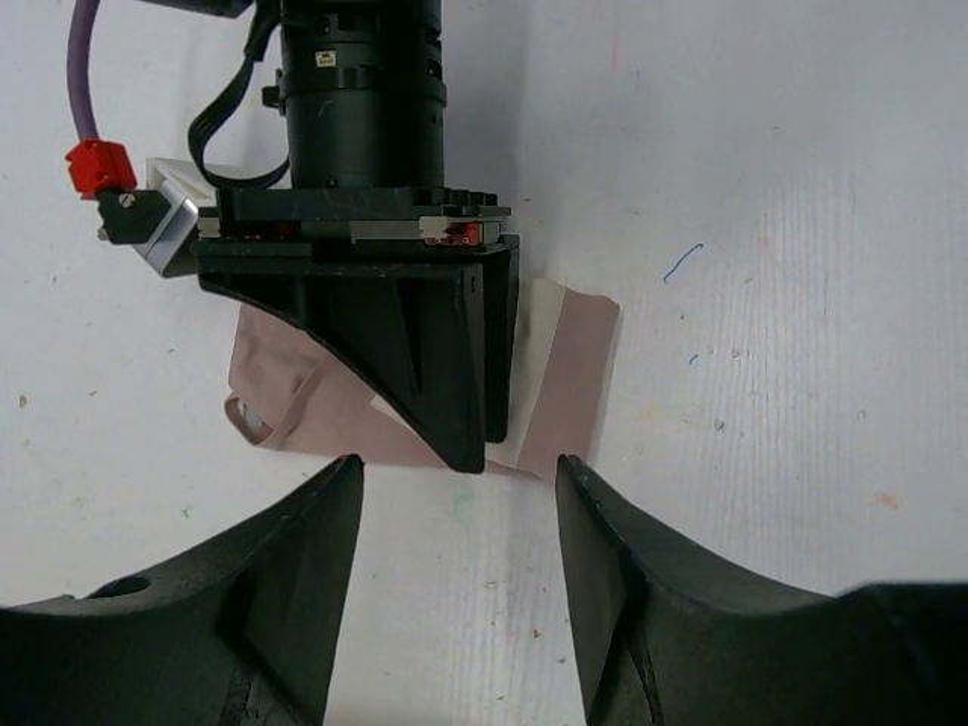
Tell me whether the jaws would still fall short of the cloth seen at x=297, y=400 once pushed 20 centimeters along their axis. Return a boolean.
false
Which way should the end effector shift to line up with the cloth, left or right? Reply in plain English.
Left, that's it.
